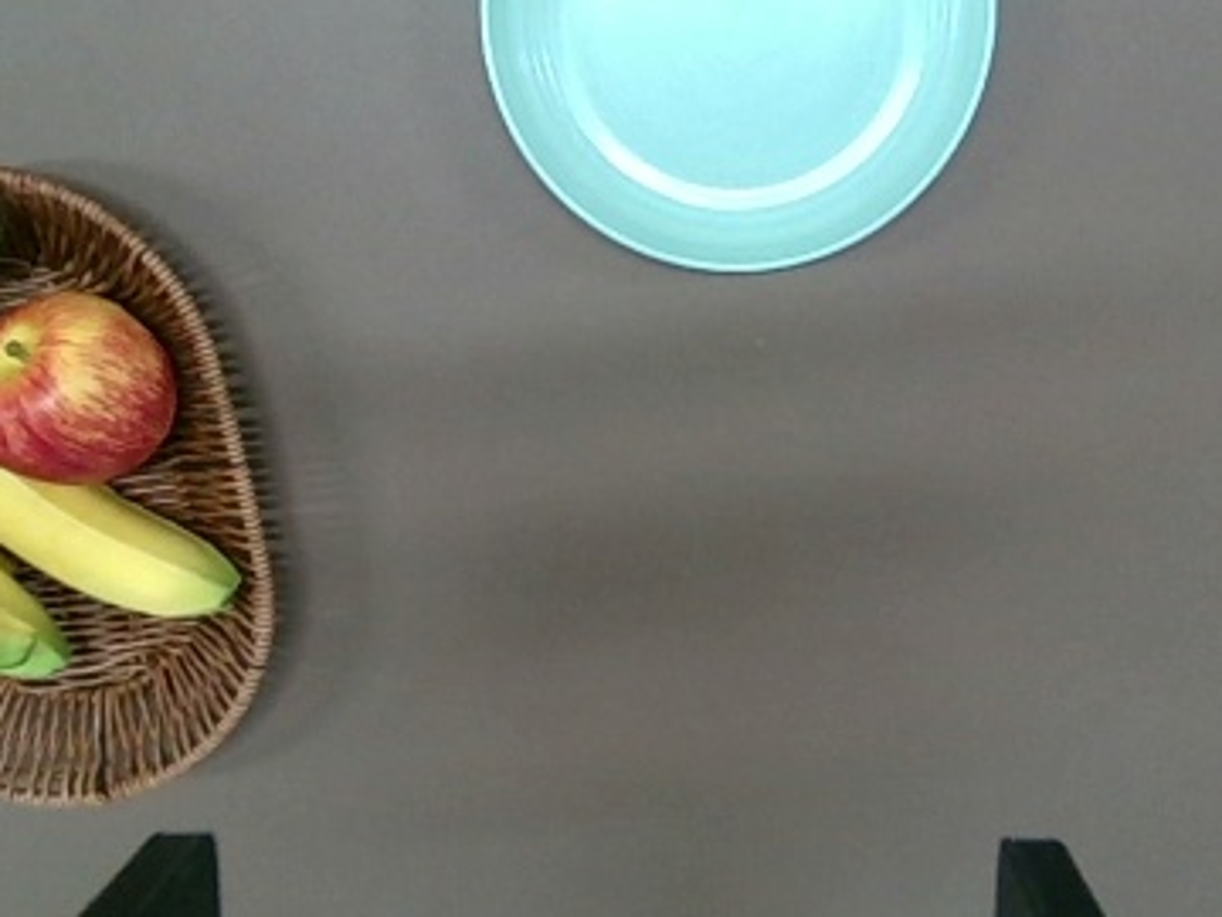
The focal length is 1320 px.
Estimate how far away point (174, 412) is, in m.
0.535
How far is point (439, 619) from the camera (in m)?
0.584
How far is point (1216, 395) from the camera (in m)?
0.564
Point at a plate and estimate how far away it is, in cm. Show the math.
Position in the image: (734, 5)
Edges: (480, 8), (996, 8)
Size in the image = 996 - 480 = 516 px
Real size ≈ 19.8 cm
Depth = focal length × real size / size in the image = 1320 × 19.8 / 516 = 50.7 cm
